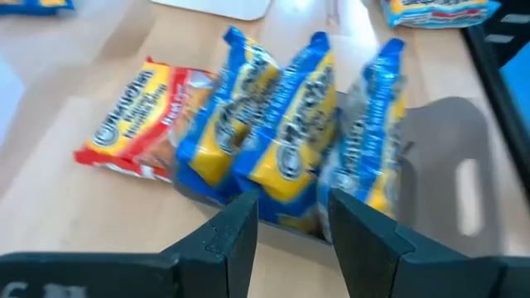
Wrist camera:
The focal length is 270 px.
If my eyes are on the Beef Flavor packet at (131, 145) and I'm where the camera is, should I glance left or right to spot the blue-banded noodle packet at (278, 160)?
Answer: Right.
If the Beef Flavor packet at (131, 145) were turned to face toward the blue-banded noodle packet at (278, 160), which way would it face in the image, right or left?
Answer: Right.
Which of the blue-banded noodle packet at (278, 160) or the Beef Flavor packet at (131, 145) would a ball rolled straight from the camera at constant speed take longer to hit, if aimed at each in turn?
Answer: The Beef Flavor packet.
If the lens is focused on the blue-banded noodle packet at (278, 160), should I tell the photographer to turn the focus nearer or farther to sharpen the Beef Flavor packet at (131, 145)?
Answer: Farther.
